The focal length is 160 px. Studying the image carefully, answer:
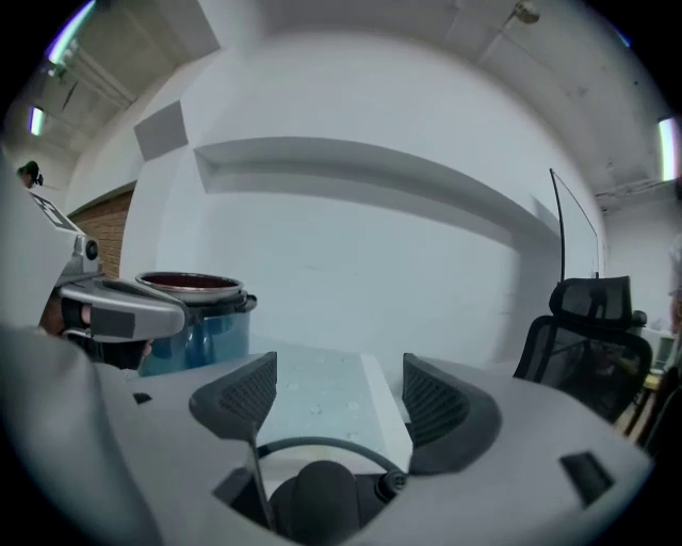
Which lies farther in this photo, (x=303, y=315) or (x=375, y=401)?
(x=303, y=315)

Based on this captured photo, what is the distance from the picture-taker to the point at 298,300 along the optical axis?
1.964 ft

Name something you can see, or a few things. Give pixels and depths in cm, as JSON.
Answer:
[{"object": "cooker", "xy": [192, 309], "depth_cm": 17.0}]

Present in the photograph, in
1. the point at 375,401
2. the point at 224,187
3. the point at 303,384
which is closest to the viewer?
the point at 375,401

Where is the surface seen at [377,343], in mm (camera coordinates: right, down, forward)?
(151, 275, 608)

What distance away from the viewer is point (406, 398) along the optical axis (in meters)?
0.074

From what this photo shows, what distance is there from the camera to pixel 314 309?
0.600 m

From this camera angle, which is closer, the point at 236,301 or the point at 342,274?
the point at 236,301

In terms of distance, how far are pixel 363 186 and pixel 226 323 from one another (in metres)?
0.640

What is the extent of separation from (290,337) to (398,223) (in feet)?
2.041

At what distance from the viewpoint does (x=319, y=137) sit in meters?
0.430

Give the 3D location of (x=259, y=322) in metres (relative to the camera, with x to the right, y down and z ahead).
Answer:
(-0.325, 0.191, 0.596)

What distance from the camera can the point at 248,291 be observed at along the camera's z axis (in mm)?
595

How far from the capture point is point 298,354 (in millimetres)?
479

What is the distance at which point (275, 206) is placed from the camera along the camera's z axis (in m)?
0.592

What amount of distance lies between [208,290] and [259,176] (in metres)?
0.607

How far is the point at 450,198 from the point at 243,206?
905 millimetres

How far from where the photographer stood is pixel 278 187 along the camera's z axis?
58.9 cm
